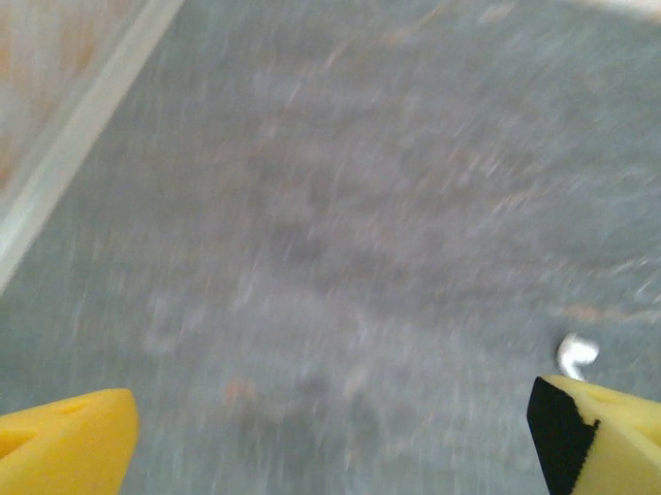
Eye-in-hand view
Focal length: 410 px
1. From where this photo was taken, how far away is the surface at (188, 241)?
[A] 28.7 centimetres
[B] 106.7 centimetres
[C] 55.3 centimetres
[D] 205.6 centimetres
A
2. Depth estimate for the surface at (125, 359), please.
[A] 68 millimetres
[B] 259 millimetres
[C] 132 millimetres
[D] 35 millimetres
B
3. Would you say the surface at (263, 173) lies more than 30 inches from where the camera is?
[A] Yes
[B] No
B
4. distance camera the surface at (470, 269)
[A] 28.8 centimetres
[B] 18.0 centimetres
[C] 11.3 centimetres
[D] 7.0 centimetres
A
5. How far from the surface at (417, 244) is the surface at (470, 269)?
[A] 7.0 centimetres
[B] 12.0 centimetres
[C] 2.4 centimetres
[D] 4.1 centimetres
D
